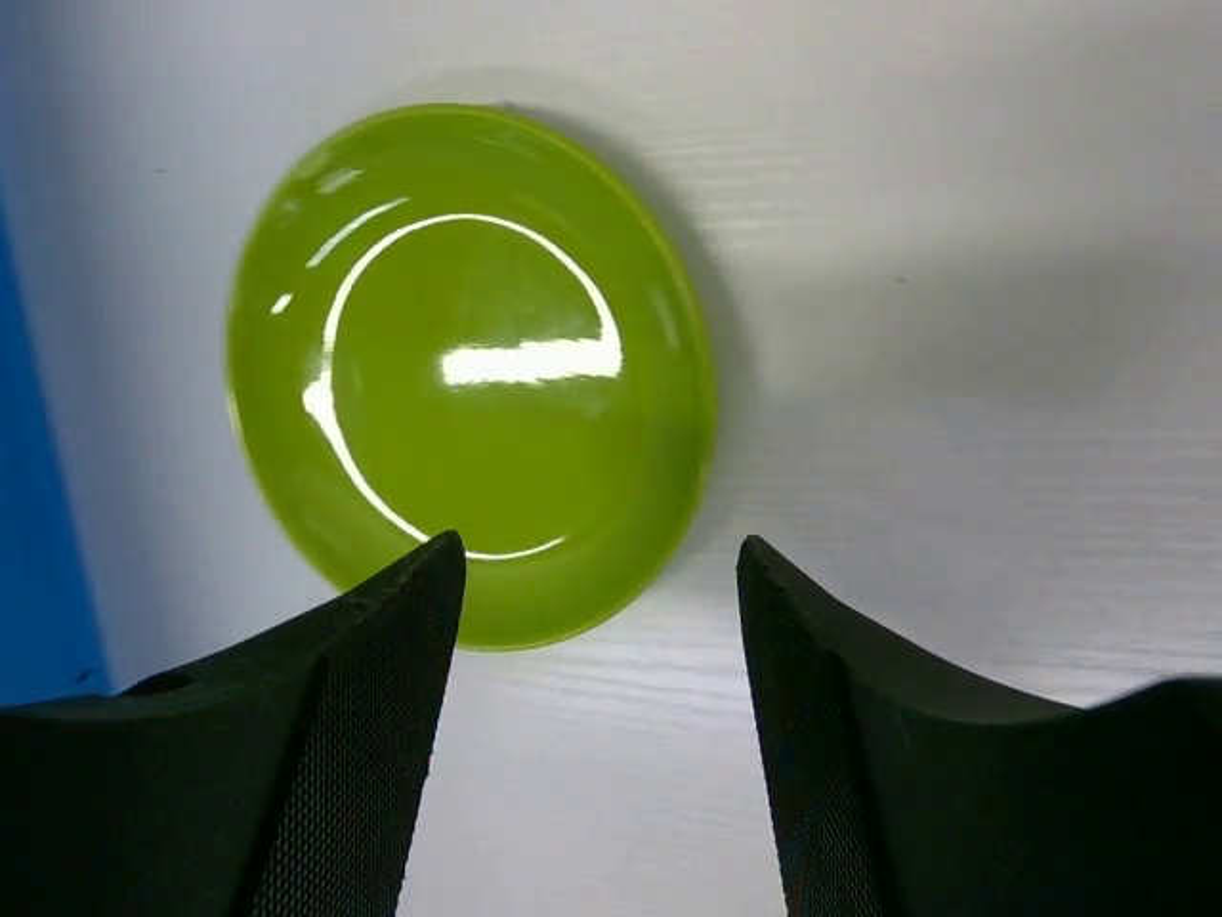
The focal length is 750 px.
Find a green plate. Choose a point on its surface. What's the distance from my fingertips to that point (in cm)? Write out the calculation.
Where the fingertips would meet: at (598, 549), depth ≈ 14.9 cm
Green plate: at (468, 342), depth ≈ 21.3 cm
Ahead = object depth − fingertip depth = 21.3 − 14.9 = 6.4 cm
Right of the fingertips ≈ -3.9 cm
Down from the fingertips ≈ -5.0 cm
Straight-line distance = √(ahead² + right² + down²) = √(6.4² + (-3.9)² + (-5.0)²) = 9.0 cm
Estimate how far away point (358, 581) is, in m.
0.234
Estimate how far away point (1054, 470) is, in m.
0.181
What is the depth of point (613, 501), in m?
0.209
